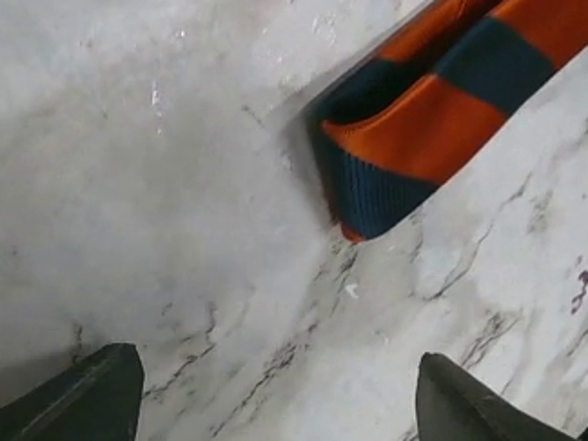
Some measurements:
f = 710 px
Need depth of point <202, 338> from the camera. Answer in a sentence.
The distance from the camera to point <202, 338> is 16.6 centimeters.
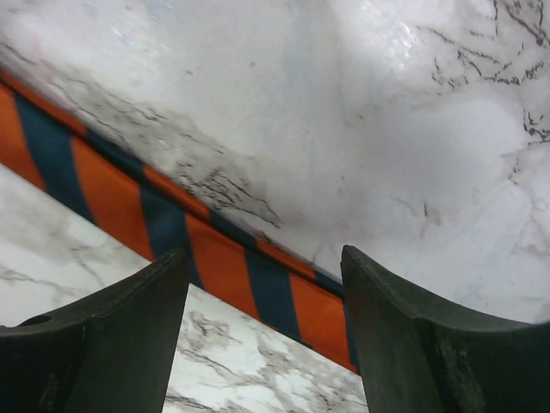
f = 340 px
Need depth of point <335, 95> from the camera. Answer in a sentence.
The distance from the camera to point <335, 95> is 12.7 centimeters.
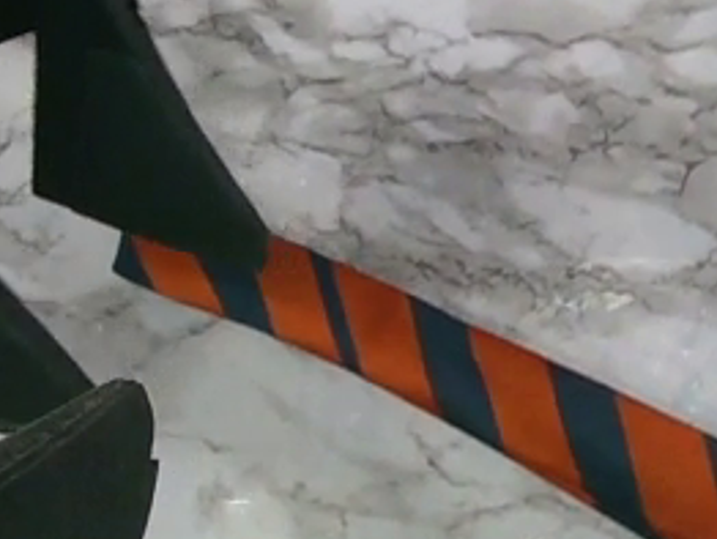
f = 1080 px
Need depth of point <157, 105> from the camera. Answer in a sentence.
The distance from the camera to point <157, 105> is 31.4 centimeters.
